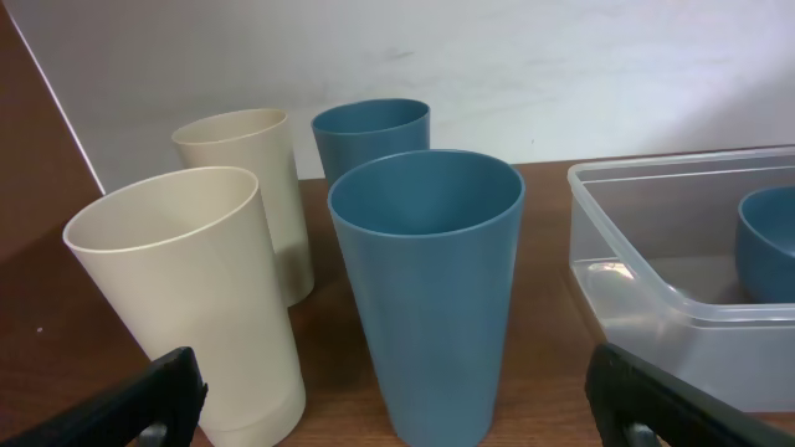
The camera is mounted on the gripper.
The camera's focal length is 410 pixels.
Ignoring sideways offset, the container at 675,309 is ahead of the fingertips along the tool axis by 10.0 centimeters.
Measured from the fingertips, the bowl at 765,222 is 35.6 centimeters away.
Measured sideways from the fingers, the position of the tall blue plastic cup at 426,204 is 1.7 centimeters right.
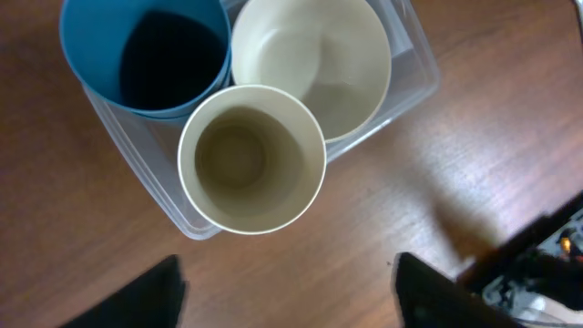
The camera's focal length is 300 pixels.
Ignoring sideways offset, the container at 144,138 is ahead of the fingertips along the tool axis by 26.0 centimeters.
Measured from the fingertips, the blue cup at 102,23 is 18.9 centimeters away.
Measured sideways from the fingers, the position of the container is 17.7 centimeters left.
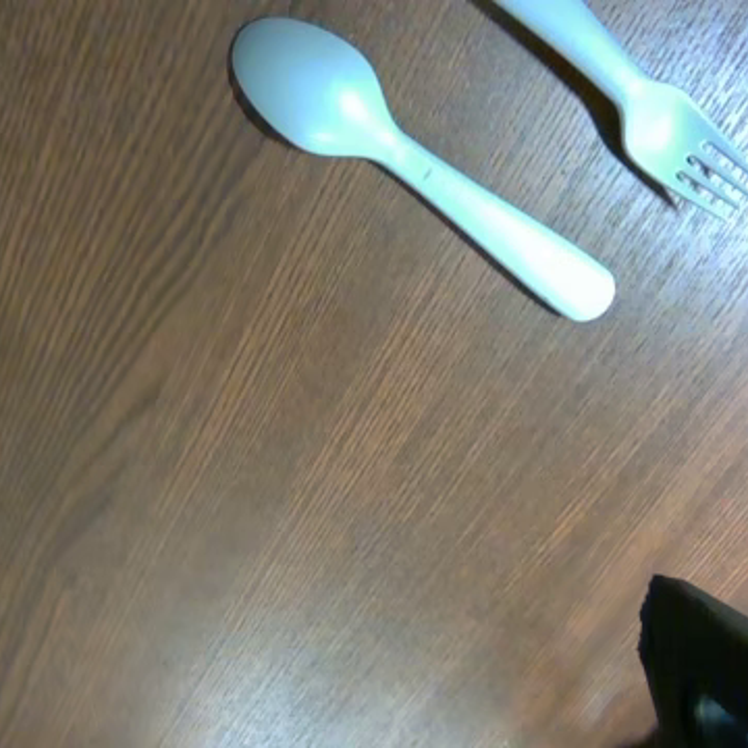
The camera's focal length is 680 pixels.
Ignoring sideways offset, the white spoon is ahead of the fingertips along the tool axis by 15.6 centimeters.
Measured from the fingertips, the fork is 21.7 centimeters away.
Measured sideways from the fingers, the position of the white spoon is 0.8 centimeters right.
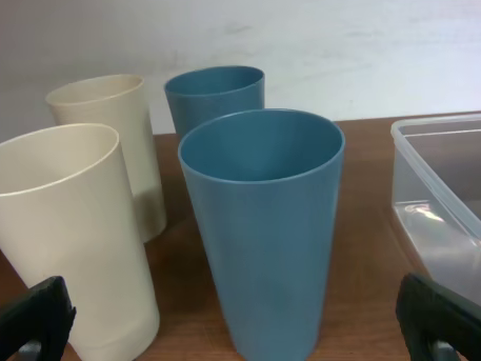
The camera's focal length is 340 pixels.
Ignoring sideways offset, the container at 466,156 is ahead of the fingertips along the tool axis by 25.5 centimeters.
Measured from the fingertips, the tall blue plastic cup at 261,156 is 15.3 centimeters away.
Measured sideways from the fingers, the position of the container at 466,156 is 23.9 centimeters right.
